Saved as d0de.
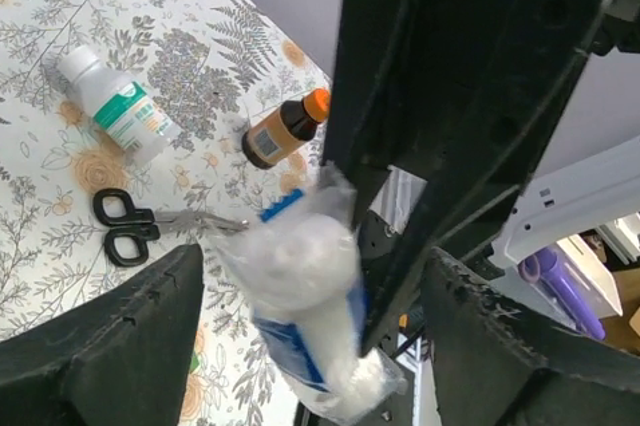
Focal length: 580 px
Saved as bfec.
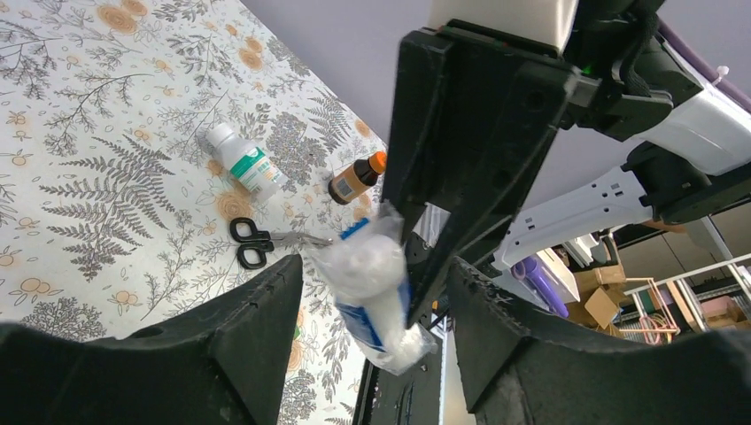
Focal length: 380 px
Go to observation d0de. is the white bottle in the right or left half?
Left.

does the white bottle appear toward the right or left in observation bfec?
Left.

